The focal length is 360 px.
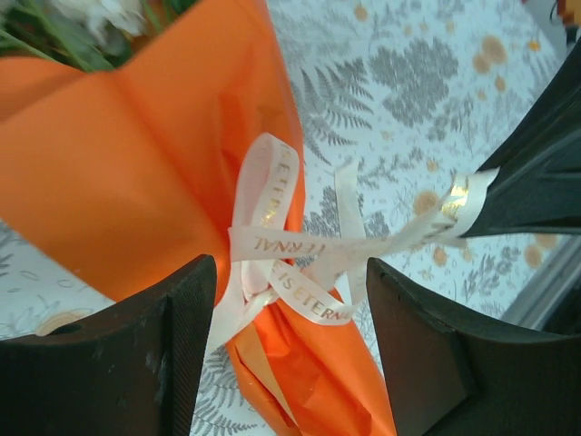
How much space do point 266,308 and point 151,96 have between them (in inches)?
7.17

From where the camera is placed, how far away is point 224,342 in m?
0.262

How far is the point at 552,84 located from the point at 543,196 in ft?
0.143

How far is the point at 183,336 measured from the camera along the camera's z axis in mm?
107

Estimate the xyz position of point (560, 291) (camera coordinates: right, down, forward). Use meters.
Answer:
(0.339, 0.090, 0.436)

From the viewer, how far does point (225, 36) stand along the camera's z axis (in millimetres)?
291

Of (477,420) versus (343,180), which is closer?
(477,420)

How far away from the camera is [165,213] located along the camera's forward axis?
228mm

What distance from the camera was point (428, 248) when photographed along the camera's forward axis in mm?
386

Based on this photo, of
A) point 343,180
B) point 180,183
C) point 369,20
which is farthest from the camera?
point 369,20

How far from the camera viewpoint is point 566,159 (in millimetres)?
125

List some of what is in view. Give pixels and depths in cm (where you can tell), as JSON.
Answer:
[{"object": "ribbon", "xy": [290, 245]}, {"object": "paper", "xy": [118, 173], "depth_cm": 21.1}]

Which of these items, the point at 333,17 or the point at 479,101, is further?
the point at 479,101

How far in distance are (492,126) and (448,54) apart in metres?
0.111

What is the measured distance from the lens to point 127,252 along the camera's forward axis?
0.705ft

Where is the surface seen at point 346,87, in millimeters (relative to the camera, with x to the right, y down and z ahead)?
(67, -147, 399)

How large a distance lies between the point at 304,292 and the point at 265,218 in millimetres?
59

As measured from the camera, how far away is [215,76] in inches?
11.25
